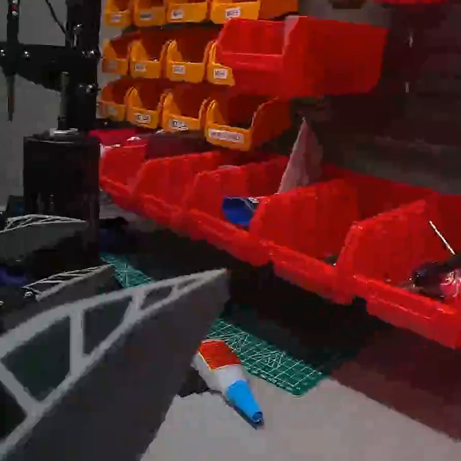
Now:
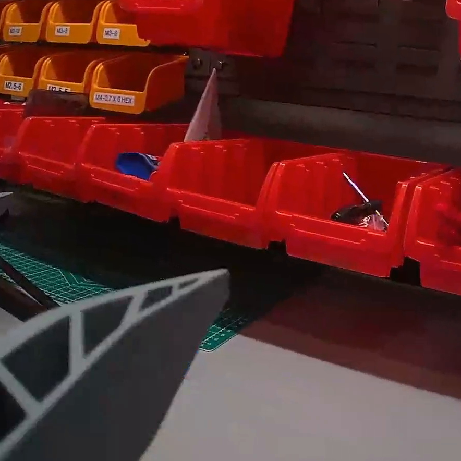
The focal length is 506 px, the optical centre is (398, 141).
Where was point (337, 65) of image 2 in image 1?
[429, 100]
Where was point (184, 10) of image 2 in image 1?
[268, 67]
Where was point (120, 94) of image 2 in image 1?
[230, 131]
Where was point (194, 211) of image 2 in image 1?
[282, 264]
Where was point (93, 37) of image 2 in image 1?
[205, 77]
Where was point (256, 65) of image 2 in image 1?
[353, 99]
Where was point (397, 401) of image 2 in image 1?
out of view
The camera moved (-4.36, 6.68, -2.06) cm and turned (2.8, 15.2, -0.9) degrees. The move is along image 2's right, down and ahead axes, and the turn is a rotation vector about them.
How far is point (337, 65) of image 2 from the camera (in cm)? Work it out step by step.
In image 1: (429, 100)
Lens distortion: small
Without the rotation = (429, 100) rotated by (-2.8, -15.2, 0.9) degrees = (294, 124)
Parallax in y = 124 - 65 = 59 px
Pixels from centre = 124 - 141 = -17 px
Depth = (focal length * move down - pixels from centre * move ahead) / parallax = (506 * 6.68 - (-17) * (-2.06)) / 59 = (3380.08 - 35.02) / 59 = 3345.06 / 59 = 56.7 cm
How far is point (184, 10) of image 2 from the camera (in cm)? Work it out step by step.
In image 1: (268, 67)
Lens distortion: too large to triangulate
Estimated depth ≈ 43.4 cm
